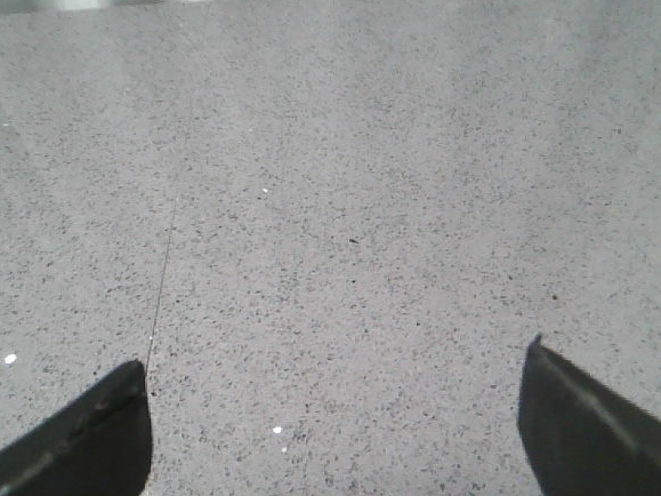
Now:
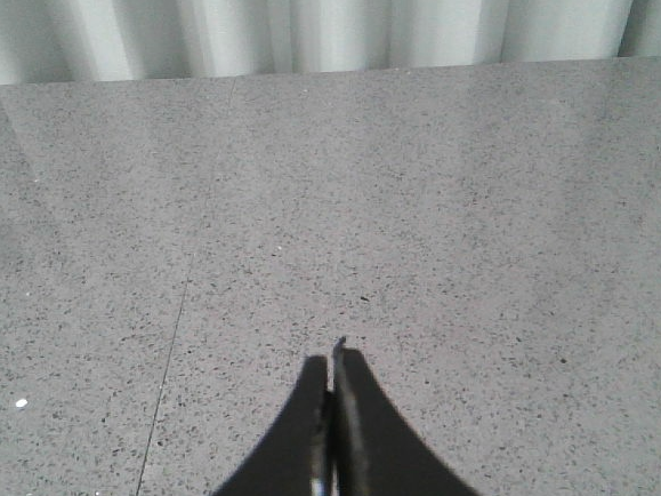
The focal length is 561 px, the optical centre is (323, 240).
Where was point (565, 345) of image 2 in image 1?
[557, 282]
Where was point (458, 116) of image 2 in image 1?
[448, 39]
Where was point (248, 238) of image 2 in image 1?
[232, 181]
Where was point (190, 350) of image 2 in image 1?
[178, 299]
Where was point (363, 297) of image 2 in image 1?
[352, 240]
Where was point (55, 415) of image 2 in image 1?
[46, 369]
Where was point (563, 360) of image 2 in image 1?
[554, 297]
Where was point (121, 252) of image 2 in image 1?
[100, 199]
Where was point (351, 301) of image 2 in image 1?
[340, 244]
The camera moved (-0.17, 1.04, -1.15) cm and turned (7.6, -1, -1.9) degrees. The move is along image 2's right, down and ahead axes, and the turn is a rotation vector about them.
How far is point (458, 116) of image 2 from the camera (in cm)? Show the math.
Same point in image 1: (448, 39)
Lens distortion: small
Without the rotation = (448, 39) rotated by (-7.6, 1, 1.9) degrees = (459, 123)
Shift in y = 123 - 116 = 7 px, too small to triangulate
Estimated depth: about 56.0 cm
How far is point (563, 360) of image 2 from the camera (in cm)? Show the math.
Same point in image 1: (554, 297)
Lens distortion: small
Without the rotation = (554, 297) rotated by (-7.6, 1, 1.9) degrees = (568, 383)
Shift in y = 383 - 360 = 23 px
Pixels from centre = 383 - 240 = 143 px
Depth = (focal length * move down - pixels from centre * move ahead) / shift = (561 * 1.04 - 143 * (-1.15)) / 23 = (583.44 - (-164.45)) / 23 = 747.89 / 23 = 32.5 cm
